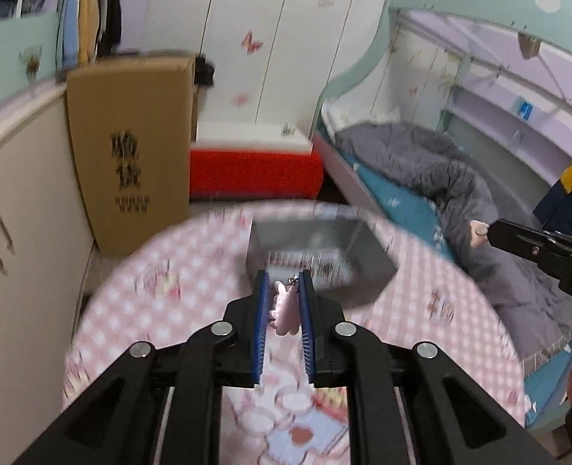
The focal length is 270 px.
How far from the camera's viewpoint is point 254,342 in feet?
0.261

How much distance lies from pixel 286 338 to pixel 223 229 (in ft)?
0.557

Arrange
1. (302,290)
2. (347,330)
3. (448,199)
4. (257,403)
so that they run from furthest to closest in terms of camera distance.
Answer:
(448,199), (257,403), (302,290), (347,330)

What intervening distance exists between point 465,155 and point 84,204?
203.6 centimetres

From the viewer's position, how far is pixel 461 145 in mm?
1755

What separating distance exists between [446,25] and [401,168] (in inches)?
51.77

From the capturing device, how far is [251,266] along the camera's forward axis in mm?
289

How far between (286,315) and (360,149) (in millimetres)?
1339

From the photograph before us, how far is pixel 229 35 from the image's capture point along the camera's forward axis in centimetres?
112.6

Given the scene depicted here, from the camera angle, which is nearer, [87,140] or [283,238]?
[283,238]

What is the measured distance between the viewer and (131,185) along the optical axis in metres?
0.858

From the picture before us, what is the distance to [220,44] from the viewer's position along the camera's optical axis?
1151 millimetres

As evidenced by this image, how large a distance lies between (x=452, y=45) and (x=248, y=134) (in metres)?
1.722

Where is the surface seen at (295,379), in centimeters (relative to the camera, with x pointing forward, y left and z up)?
(22.4, -0.9, -14.0)

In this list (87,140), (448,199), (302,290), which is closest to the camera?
(302,290)

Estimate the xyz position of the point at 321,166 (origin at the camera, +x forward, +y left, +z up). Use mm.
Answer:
(1477, -202, 376)

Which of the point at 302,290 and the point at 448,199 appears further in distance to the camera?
the point at 448,199

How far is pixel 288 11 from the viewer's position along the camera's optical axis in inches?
43.07

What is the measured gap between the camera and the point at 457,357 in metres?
0.261

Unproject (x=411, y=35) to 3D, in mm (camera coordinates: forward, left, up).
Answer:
(1296, -872, 1327)

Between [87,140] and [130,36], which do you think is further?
[130,36]

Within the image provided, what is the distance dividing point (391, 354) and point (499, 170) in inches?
82.06

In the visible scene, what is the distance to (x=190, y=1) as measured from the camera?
917 millimetres
